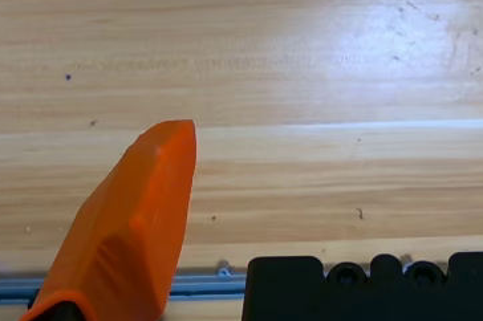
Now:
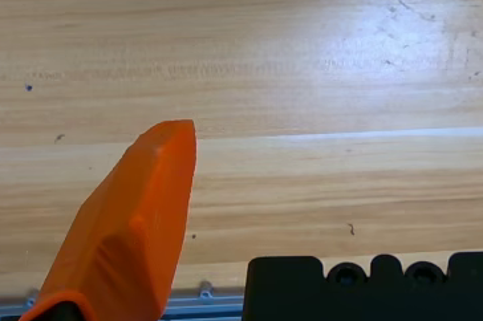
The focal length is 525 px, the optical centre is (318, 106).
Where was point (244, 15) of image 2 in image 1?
[265, 13]
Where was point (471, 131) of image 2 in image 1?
[473, 123]
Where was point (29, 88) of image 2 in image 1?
[68, 77]
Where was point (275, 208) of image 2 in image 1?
[289, 193]
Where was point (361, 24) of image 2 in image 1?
[372, 22]
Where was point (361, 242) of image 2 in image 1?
[369, 226]
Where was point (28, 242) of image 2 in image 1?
[62, 220]
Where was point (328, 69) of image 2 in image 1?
[341, 64]
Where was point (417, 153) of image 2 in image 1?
[422, 143]
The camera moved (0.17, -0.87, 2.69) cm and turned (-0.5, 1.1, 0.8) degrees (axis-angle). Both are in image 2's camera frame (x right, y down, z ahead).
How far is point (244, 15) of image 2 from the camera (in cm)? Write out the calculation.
Same point in image 1: (265, 13)
Lens distortion: small
With the camera's turn undone = (265, 13) rotated by (0.5, -1.1, -0.8) degrees = (253, 9)
Shift in x = 253 - 244 = 9 px, too small to triangulate
Estimated depth ≈ 29.6 cm
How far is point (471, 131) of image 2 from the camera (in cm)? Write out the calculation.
Same point in image 1: (473, 123)
Lens distortion: small
With the camera's turn undone = (473, 123) rotated by (0.5, -1.1, -0.8) degrees = (462, 116)
Shift in y = 116 - 131 = -15 px
Pixels from centre = 116 - 106 = 10 px
Depth = (focal length * move down - pixels from centre * move ahead) / shift = (525 * (-0.87) - 10 * 2.69) / (-15) = (-456.75 - 26.9) / (-15) = -483.65 / (-15) = 32.2 cm
